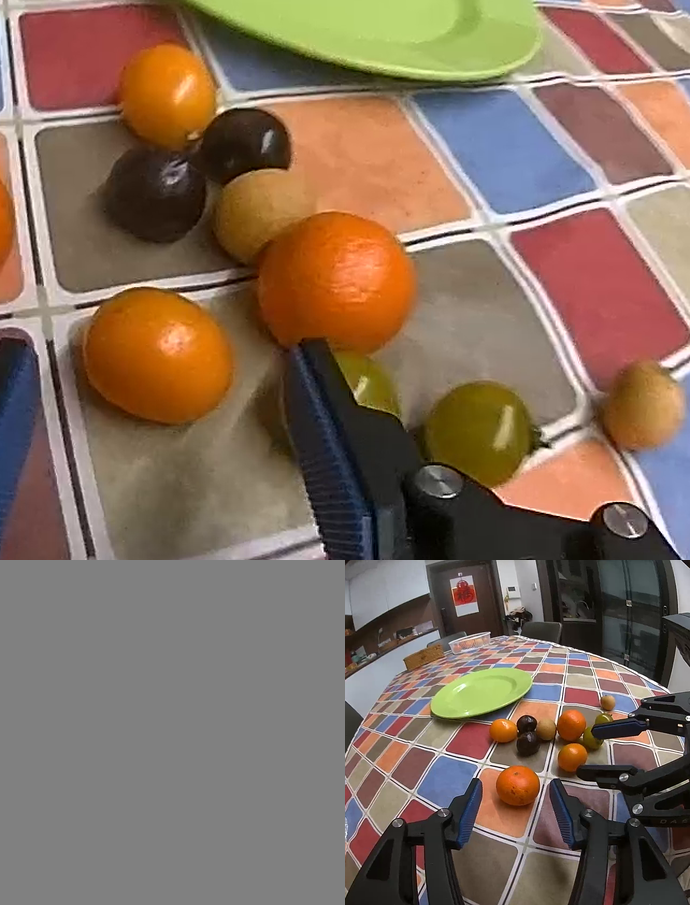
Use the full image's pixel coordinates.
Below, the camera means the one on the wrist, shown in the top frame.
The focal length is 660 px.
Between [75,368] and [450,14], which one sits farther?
[450,14]

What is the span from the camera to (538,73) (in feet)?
1.050

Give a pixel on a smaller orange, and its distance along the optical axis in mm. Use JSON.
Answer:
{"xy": [158, 354], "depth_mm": 139}

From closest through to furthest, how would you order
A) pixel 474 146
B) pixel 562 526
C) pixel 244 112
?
pixel 562 526
pixel 244 112
pixel 474 146

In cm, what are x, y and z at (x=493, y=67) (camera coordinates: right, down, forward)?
(6.7, -8.7, 27.0)

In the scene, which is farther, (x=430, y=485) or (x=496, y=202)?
(x=496, y=202)

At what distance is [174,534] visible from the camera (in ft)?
0.454

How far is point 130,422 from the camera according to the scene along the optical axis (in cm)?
15.1

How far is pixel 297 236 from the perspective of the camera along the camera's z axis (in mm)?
161

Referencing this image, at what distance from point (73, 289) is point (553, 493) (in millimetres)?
146

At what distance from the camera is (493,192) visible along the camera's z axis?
24.8 centimetres

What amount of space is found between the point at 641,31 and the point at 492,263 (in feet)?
1.000

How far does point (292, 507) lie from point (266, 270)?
5.9 centimetres

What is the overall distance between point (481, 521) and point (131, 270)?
0.420 ft

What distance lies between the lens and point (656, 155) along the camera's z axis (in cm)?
31.0

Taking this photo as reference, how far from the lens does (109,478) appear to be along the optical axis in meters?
0.141

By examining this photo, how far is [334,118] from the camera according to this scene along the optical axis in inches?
9.66

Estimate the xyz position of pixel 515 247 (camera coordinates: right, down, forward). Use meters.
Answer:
(0.061, -0.010, 0.232)
